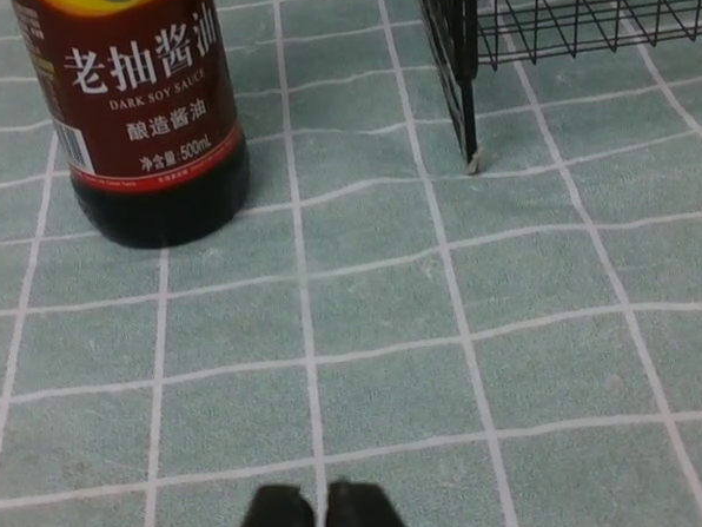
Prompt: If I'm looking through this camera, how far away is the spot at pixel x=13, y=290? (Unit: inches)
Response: 14.2

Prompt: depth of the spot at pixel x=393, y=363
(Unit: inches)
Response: 12.6

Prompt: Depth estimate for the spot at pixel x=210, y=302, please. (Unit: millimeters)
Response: 347

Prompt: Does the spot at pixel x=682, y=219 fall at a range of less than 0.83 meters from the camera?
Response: yes

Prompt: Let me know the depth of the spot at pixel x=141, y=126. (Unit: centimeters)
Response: 33.3

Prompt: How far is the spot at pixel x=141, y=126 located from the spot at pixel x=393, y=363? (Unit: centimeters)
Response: 10.8

